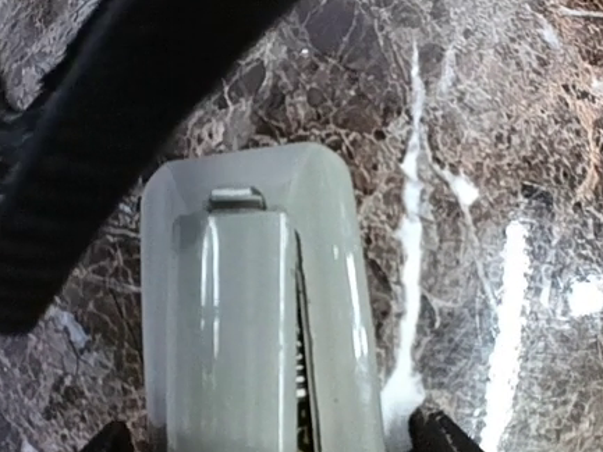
pixel (256, 71) distance from viewpoint - 13.3 cm
range to pixel (532, 442) - 9.9 cm
closest to lens, pixel (158, 294) or pixel (387, 184) - pixel (158, 294)
estimated 3D distance, pixel (578, 344) to pixel (36, 212) - 11.9 cm
depth at pixel (36, 212) - 3.8 cm
